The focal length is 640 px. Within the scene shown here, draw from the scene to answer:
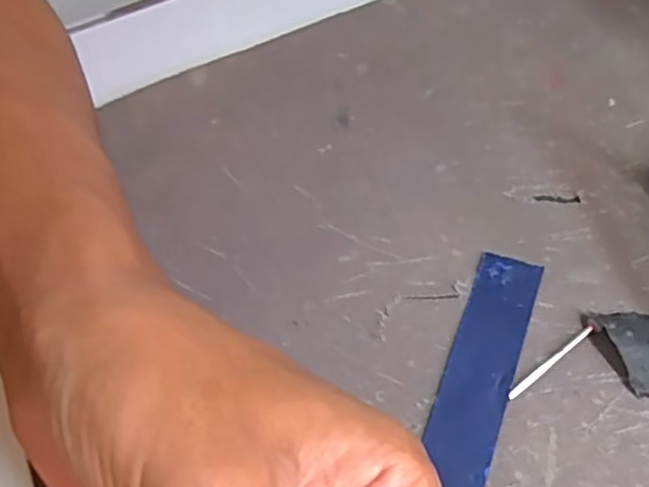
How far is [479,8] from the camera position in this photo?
283 mm

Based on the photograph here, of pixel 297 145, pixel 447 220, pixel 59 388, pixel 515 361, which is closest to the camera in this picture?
pixel 59 388

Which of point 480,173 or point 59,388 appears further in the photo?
point 480,173

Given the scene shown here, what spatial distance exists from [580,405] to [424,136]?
0.116 m

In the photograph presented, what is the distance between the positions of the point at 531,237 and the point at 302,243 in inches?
3.19

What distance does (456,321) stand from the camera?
0.687 ft

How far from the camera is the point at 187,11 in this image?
12.57 inches

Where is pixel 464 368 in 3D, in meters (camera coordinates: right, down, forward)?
(0.044, 0.039, 0.200)

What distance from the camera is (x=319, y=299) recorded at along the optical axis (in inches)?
8.54

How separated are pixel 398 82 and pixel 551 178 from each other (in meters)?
0.074

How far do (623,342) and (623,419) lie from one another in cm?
2.3

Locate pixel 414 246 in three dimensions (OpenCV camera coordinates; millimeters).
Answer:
(32, 1, 225)

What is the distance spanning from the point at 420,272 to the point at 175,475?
0.409 ft

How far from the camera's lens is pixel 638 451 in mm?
184

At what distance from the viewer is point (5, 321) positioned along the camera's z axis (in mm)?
163

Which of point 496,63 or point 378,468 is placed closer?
point 378,468

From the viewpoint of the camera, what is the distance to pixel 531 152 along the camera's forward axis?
0.796 feet

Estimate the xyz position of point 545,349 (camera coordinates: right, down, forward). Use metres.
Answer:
(0.071, 0.034, 0.202)

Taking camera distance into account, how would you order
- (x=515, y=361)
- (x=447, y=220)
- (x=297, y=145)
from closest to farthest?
1. (x=515, y=361)
2. (x=447, y=220)
3. (x=297, y=145)

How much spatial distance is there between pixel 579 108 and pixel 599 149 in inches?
0.78

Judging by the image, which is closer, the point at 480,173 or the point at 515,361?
the point at 515,361

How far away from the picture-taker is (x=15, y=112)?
0.629ft

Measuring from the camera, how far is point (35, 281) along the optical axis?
6.10 inches
